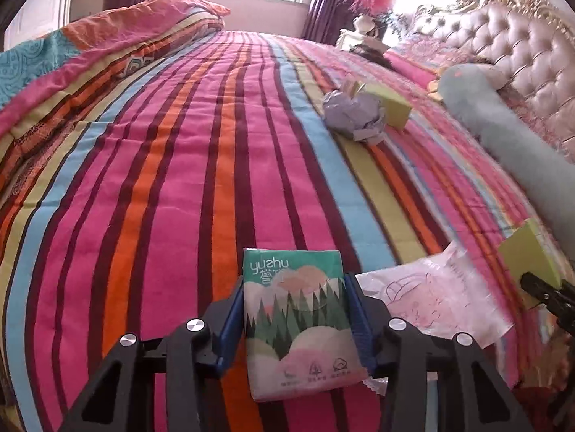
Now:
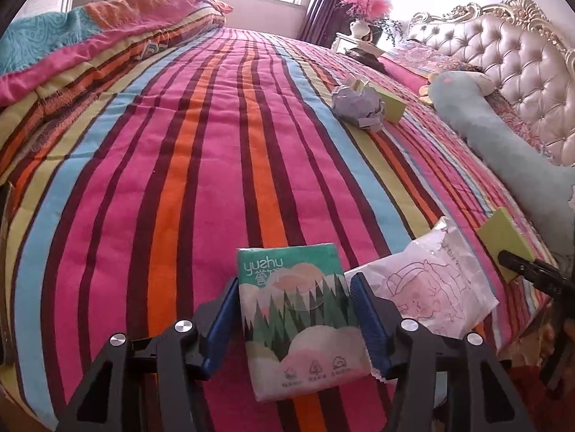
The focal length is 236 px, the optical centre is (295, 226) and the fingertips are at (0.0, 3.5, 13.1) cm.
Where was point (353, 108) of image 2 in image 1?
[346, 119]
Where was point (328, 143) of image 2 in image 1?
[313, 166]
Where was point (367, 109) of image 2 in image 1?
[362, 119]
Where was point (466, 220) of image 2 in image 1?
[478, 247]
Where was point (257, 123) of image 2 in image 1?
[228, 149]
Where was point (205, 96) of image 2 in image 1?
[176, 119]
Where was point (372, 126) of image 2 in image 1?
[369, 138]
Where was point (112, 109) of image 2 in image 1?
[83, 143]
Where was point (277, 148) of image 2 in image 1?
[248, 182]
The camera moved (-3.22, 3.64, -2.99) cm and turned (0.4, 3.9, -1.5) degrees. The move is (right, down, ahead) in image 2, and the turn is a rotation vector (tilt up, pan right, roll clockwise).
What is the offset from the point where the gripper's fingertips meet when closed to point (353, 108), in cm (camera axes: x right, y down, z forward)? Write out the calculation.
Same point in image 1: (346, 119)
Lens distortion: too large to triangulate
Depth ≈ 28.9 cm
Right of the camera ≈ 8.0 cm
Down from the camera ≈ -16.2 cm
From the fingertips = (right, down, depth) − fingertips = (8.0, -16.2, 28.9) − (0.0, 3.5, 13.1) = (8.0, -19.7, 15.8) cm
Would closing now pinch that exact spot? no
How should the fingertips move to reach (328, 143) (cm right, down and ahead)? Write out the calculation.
Same point in image 1: (313, 166)
Lens distortion: small
With the camera's turn undone = (313, 166) rotated by (-0.4, -3.9, 1.5) degrees = (298, 168)
Shift in x = 298 − 328 = -30 px
Pixels from centre = 298 − 295 = 3 px
Depth = (focal length × move right − pixels from centre × move ahead) / shift = (236 × (-3.22) − 3 × (-2.99)) / (-30) = (-759.92 − (-8.97)) / (-30) = -750.95 / (-30) = 25.0 cm
Right of the camera ≈ 3.7 cm
Down from the camera ≈ -9.3 cm
From the fingertips = (right, down, depth) − fingertips = (3.7, -9.3, 25.0) − (0.0, 3.5, 13.1) = (3.7, -12.8, 11.9) cm
Would closing now pinch that exact spot? no
